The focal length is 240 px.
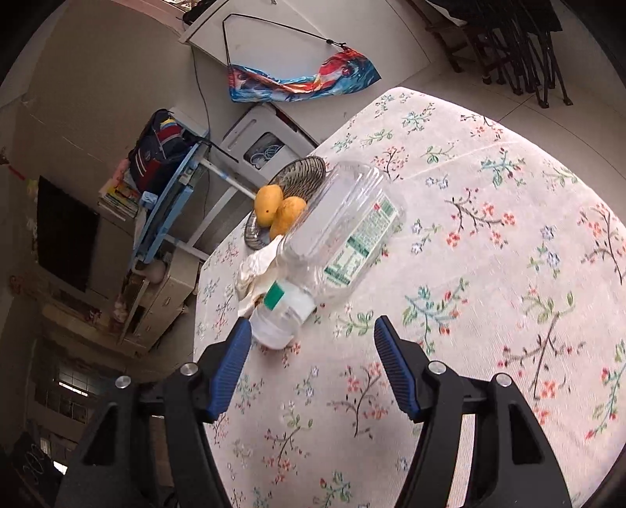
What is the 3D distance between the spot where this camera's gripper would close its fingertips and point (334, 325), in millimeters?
59

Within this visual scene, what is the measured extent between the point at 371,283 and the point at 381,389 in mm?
78

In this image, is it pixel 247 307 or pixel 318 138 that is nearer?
pixel 247 307

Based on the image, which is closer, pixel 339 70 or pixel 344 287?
pixel 344 287

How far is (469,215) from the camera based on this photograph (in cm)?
13.8

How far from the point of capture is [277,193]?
321 mm

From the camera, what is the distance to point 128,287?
155.3cm

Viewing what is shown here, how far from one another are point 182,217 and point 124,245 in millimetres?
696

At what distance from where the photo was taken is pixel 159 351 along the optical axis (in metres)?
1.954

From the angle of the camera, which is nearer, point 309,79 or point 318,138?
point 309,79

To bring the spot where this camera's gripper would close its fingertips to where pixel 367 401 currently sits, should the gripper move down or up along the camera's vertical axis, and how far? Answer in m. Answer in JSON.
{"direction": "down", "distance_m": 0.056}

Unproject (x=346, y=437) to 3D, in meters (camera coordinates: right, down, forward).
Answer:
(0.023, 0.120, 0.132)

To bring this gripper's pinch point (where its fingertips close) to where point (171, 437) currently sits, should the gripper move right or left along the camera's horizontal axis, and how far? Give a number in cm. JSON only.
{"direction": "left", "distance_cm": 3.8}

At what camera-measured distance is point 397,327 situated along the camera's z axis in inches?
5.80

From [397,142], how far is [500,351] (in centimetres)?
21.5

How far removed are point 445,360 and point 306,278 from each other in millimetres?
104

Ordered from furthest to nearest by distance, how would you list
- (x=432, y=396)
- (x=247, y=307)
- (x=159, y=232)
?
(x=159, y=232)
(x=247, y=307)
(x=432, y=396)

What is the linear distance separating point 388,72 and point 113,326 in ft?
10.315

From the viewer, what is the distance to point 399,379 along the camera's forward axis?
75 millimetres

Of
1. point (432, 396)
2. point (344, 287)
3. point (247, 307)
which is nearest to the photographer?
point (432, 396)

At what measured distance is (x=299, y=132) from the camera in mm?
1072

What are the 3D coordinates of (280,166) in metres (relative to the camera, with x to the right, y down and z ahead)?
(-0.167, -0.493, 1.160)

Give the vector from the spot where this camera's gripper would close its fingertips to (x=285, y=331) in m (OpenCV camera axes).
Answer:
(-0.022, 0.017, 0.052)

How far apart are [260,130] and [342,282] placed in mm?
1072

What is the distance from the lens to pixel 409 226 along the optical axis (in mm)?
173

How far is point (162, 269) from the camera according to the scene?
1.410 meters

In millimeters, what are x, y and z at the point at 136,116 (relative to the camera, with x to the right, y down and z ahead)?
(-1028, -853, 916)
